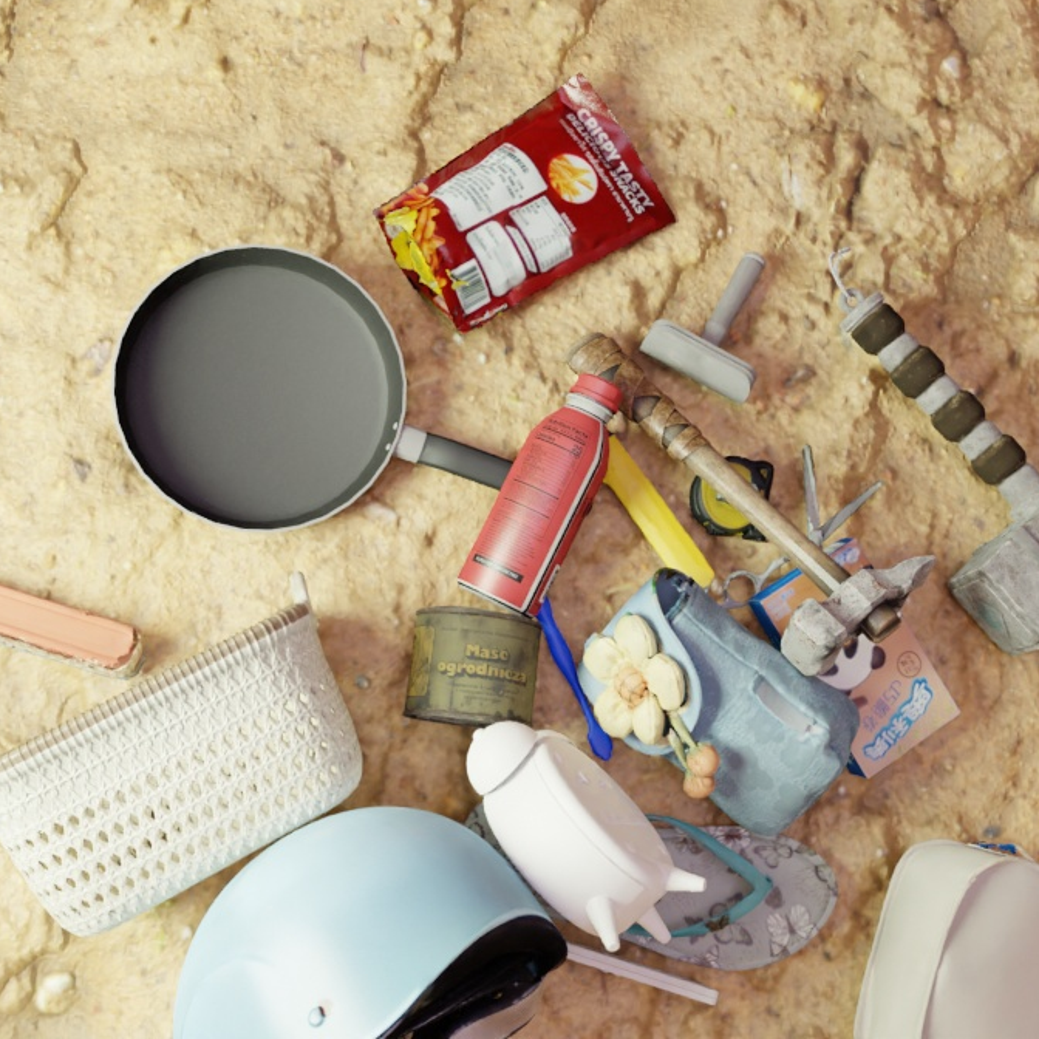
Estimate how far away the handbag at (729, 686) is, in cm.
96.8
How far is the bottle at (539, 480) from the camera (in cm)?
100.7
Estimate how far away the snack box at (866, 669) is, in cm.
102.1
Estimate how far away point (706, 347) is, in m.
1.06
